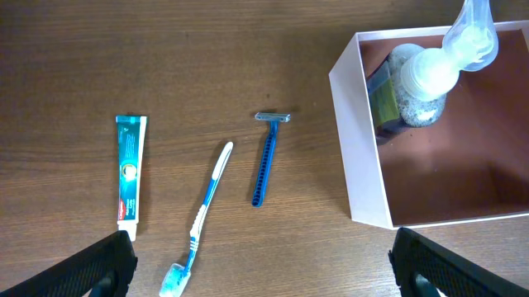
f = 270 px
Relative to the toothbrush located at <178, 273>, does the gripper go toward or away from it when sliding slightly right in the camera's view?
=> away from
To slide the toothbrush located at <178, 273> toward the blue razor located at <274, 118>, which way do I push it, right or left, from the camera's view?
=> right
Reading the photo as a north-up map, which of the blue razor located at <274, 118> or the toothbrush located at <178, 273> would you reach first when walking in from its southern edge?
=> the toothbrush
